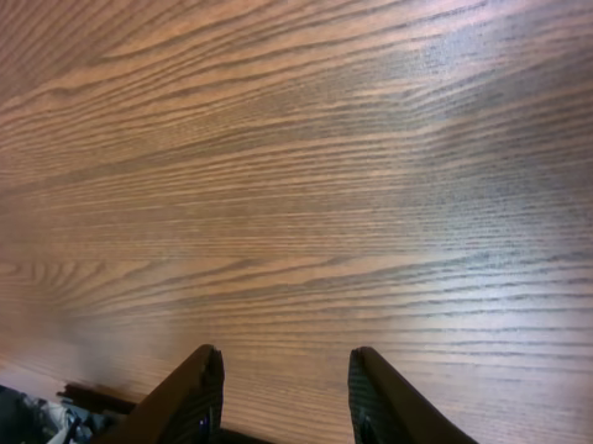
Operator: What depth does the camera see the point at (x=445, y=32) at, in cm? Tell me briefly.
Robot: The depth of the point at (x=445, y=32) is 17.7 centimeters.
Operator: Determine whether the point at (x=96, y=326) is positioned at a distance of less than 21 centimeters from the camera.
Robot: no
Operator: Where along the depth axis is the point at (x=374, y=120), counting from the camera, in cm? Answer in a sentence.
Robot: The estimated depth of the point at (x=374, y=120) from the camera is 20.8 centimeters.
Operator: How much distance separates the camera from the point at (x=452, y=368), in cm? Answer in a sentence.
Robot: The camera is separated from the point at (x=452, y=368) by 25.4 centimeters.
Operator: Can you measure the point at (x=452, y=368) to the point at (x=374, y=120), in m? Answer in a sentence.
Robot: The actual distance between the point at (x=452, y=368) and the point at (x=374, y=120) is close to 0.163 meters.
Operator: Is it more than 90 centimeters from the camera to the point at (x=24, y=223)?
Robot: no
